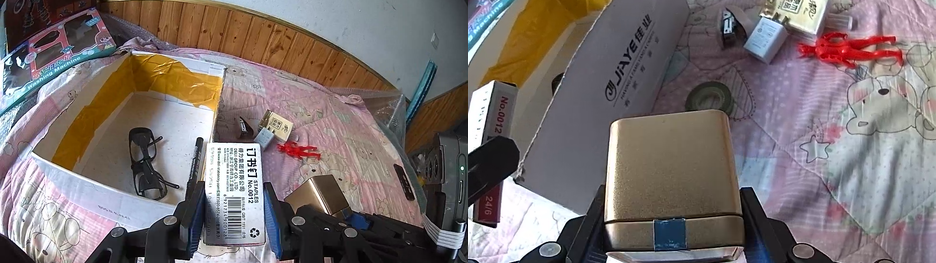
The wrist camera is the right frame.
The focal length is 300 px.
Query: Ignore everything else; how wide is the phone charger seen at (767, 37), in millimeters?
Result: Around 34 mm across.
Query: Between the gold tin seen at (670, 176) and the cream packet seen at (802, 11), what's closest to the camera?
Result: The gold tin, by the look of it.
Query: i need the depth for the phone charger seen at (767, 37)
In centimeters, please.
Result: Around 29.5 cm.
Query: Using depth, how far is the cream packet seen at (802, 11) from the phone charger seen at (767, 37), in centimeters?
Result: The distance is about 5.4 cm.
